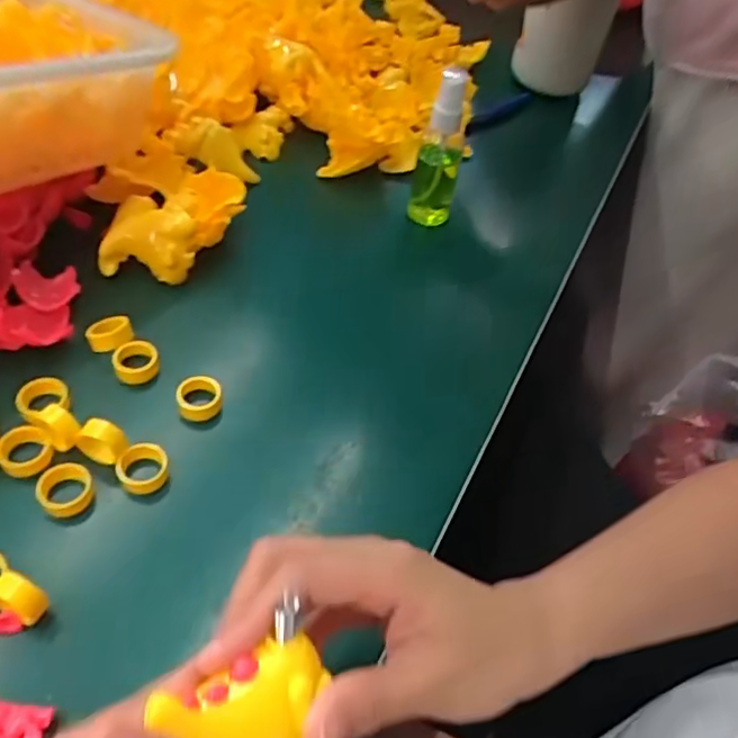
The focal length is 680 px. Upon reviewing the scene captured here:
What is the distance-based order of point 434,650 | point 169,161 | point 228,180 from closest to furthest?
1. point 434,650
2. point 228,180
3. point 169,161

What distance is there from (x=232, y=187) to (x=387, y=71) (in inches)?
11.26

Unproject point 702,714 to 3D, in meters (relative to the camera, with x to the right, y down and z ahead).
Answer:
(0.179, 0.186, 0.365)

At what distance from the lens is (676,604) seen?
332 millimetres

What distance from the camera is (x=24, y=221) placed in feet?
1.463

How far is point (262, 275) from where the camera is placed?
0.650m

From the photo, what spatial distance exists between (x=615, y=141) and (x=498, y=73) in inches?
6.44

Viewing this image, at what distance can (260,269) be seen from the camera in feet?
2.102

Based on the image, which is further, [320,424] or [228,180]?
[320,424]

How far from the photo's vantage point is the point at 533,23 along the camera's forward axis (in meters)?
0.650

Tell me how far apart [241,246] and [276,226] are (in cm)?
3.9

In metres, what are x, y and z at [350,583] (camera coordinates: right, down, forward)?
(-0.006, 0.074, 0.236)

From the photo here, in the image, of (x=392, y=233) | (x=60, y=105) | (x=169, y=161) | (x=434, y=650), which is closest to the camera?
(x=434, y=650)

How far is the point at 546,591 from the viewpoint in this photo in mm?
292

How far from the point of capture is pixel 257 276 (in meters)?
0.651

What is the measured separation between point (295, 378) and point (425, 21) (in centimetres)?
43.0

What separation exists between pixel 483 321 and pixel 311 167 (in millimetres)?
355

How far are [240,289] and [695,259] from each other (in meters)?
0.495

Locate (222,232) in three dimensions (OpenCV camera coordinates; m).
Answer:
(-0.103, -0.095, 0.475)

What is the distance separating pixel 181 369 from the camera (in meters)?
0.716

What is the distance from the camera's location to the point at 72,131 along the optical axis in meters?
0.430

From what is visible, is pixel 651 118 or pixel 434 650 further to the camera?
pixel 651 118

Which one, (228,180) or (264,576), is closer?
(264,576)
